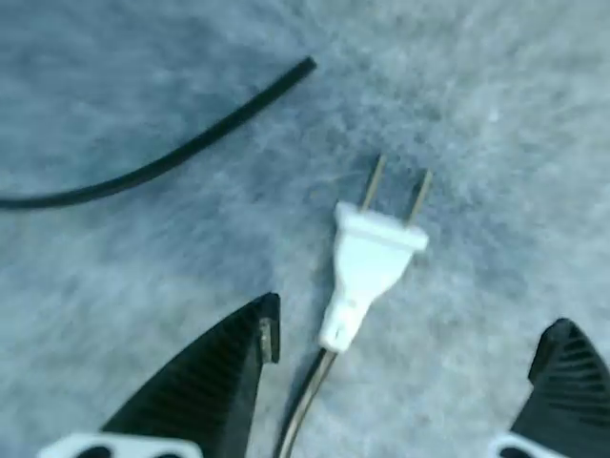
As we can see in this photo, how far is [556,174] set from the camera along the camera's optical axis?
0.374ft

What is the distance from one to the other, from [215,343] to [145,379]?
4.6 cm

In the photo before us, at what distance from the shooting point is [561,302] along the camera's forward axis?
0.409 feet

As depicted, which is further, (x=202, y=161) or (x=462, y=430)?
(x=462, y=430)

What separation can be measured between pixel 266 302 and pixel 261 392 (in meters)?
0.04

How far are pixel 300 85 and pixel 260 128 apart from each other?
0.01m

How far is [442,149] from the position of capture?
11.1 cm

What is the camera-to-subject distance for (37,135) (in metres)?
0.11

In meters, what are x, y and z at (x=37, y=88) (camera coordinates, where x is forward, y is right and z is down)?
(0.103, -0.067, -0.034)

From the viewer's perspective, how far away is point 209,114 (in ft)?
0.35

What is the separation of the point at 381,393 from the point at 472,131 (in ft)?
0.27

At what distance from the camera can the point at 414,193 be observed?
11.4 centimetres

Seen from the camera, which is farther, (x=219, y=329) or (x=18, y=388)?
(x=18, y=388)

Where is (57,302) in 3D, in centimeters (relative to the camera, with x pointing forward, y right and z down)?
(12.2, -7.3, 2.1)

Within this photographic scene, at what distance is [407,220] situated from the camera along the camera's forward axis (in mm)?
117

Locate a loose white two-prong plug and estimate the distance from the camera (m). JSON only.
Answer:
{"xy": [370, 256], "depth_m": 0.108}

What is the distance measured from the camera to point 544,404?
85 millimetres
